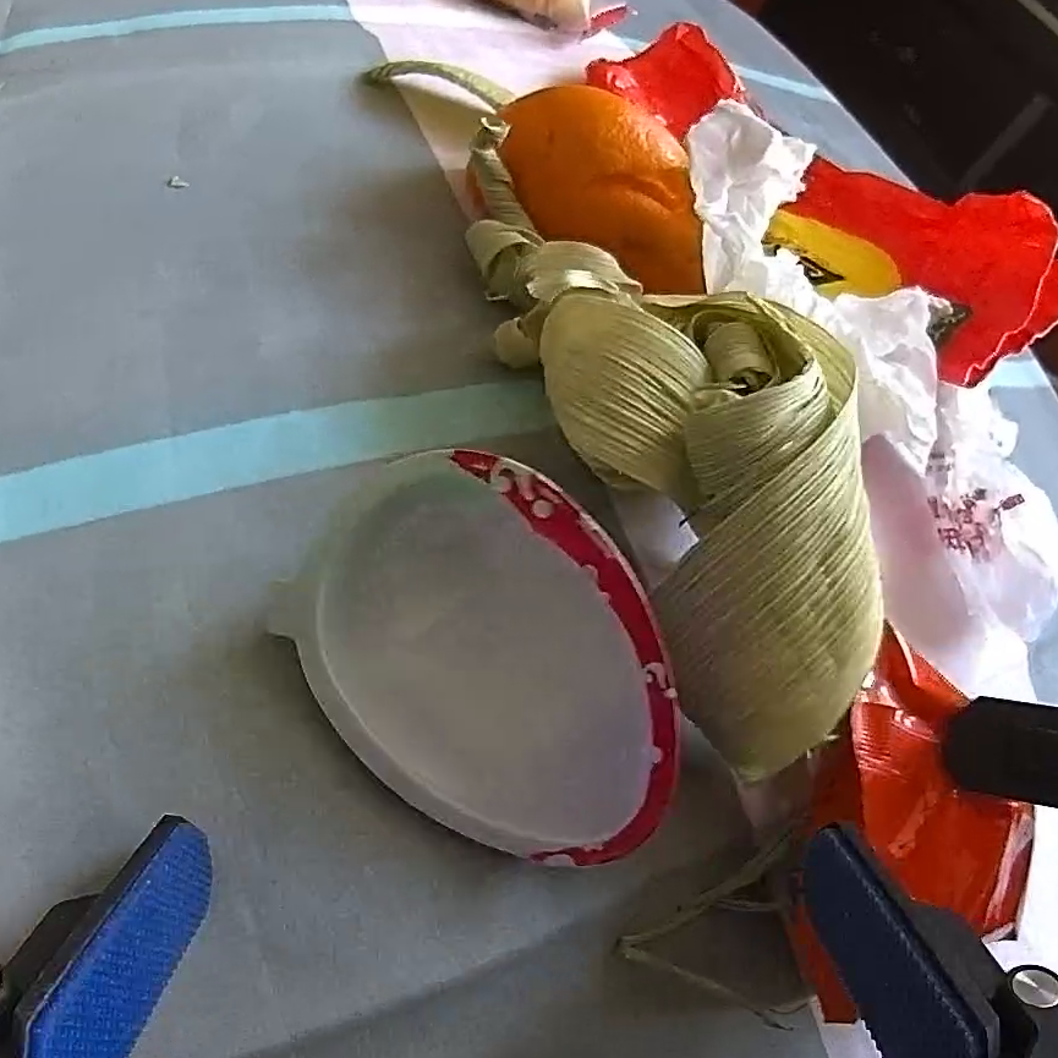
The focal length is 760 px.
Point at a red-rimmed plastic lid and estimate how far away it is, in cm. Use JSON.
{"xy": [480, 662], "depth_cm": 12.1}
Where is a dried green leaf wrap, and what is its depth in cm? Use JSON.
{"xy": [755, 513], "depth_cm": 11.8}
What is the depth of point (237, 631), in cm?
13.0
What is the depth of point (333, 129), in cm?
18.8
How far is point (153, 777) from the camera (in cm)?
11.6
